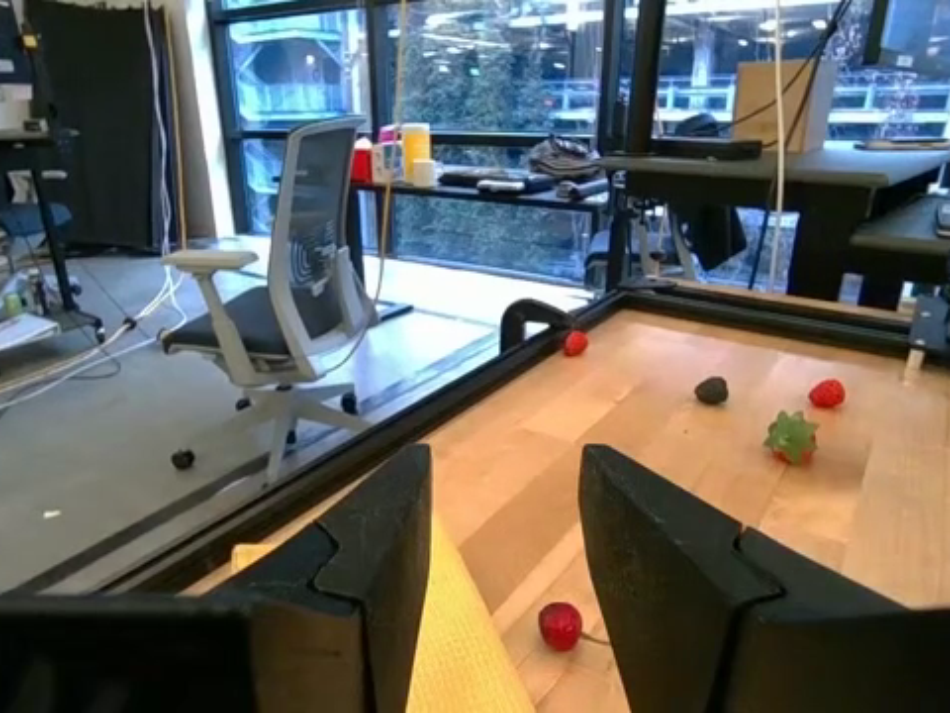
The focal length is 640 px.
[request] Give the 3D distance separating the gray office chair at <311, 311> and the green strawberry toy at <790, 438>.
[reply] approximately 1.556 metres
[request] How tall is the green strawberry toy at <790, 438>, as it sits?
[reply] approximately 0.031 metres
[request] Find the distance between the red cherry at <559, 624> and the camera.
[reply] approximately 0.312 metres
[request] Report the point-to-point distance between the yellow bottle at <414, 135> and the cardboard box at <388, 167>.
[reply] approximately 0.150 metres
